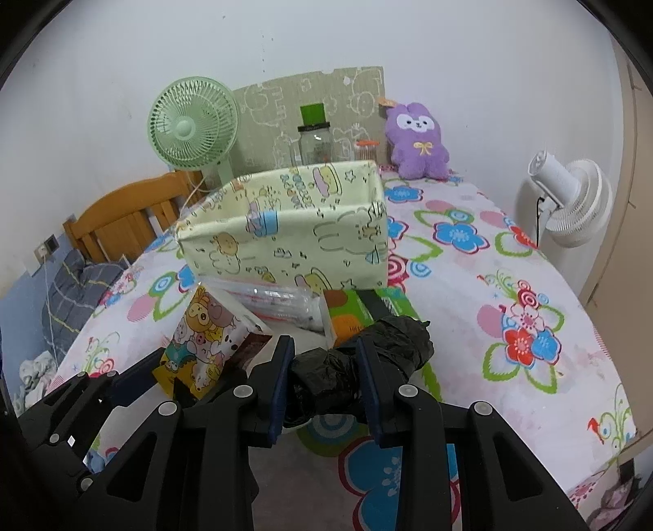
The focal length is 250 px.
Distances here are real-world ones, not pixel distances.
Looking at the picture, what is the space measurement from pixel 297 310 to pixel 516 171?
0.806m

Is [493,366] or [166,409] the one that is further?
[493,366]

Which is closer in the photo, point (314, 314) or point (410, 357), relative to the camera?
point (410, 357)

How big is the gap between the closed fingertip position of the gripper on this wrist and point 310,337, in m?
0.062

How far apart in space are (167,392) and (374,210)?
0.185m

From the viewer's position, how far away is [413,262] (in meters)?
0.272

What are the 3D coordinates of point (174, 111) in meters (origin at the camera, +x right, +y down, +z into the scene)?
(-0.300, -0.336, 0.352)

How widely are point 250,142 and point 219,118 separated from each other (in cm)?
23.1

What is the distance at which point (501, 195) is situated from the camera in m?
0.622

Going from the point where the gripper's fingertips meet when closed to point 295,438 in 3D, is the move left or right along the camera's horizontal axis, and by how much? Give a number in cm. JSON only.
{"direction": "left", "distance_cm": 2.1}

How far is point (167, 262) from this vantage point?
374mm

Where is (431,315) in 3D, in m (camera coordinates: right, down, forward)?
(0.097, 0.032, 0.211)

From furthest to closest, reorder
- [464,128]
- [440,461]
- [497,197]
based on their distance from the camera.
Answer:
[497,197] > [464,128] > [440,461]

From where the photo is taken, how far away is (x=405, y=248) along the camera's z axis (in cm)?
29.7

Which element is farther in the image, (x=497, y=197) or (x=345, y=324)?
(x=497, y=197)

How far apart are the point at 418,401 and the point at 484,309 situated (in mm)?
182

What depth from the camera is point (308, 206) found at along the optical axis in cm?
32.8

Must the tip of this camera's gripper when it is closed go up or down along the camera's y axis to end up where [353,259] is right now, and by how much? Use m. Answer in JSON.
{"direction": "up", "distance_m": 0.053}

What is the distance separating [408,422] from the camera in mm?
65

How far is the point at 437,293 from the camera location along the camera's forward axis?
0.230 m

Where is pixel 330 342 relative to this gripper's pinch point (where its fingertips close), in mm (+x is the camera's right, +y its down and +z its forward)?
(3, 7, 42)

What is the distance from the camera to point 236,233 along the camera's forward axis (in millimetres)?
197

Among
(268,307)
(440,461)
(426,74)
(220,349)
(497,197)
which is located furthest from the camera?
(497,197)

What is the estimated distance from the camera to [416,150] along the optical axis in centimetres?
46.6

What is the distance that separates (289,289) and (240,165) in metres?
0.599

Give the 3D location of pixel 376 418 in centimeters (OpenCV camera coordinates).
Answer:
(1.6, 4.3, 6.8)

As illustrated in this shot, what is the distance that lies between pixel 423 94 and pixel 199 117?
1.758 feet
